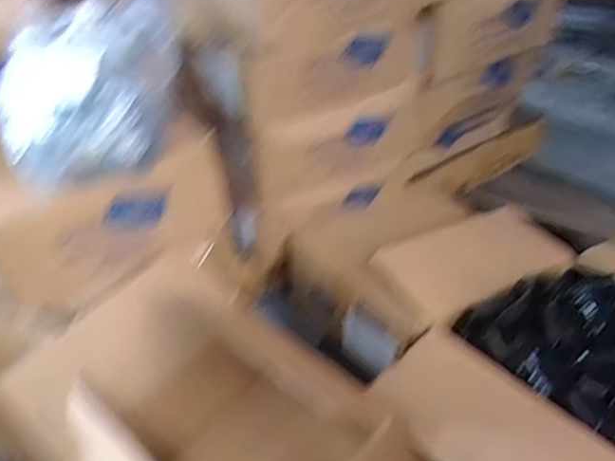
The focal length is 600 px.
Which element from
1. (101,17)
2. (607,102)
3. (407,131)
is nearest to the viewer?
(101,17)

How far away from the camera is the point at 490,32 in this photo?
112.8 cm

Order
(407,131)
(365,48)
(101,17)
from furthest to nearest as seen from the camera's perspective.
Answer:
(407,131)
(365,48)
(101,17)

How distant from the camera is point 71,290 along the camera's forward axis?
810 millimetres

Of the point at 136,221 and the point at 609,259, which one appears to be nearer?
the point at 136,221

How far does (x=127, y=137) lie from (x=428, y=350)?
460mm

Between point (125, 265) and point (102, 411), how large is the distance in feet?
0.797

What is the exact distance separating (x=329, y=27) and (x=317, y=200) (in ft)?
0.915

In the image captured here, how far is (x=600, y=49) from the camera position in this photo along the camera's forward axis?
84.67 inches

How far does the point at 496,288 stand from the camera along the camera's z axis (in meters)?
0.939

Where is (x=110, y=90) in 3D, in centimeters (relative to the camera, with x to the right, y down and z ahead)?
(-23.3, -16.6, 71.4)

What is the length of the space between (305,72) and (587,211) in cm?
94.6

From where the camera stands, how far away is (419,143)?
114.3 cm

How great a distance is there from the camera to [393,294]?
0.867 m

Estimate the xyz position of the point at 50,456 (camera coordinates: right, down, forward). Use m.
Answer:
(-0.313, 0.276, 0.737)

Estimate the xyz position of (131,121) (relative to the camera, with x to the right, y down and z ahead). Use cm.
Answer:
(-21.6, -13.4, 74.1)

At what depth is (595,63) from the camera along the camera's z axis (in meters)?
2.195

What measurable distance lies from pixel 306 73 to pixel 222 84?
0.125 m

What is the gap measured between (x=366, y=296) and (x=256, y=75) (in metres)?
0.358

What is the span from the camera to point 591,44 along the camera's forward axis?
2146mm

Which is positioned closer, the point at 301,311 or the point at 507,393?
the point at 507,393

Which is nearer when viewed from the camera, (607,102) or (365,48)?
(365,48)

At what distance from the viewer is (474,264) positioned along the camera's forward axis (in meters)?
0.943
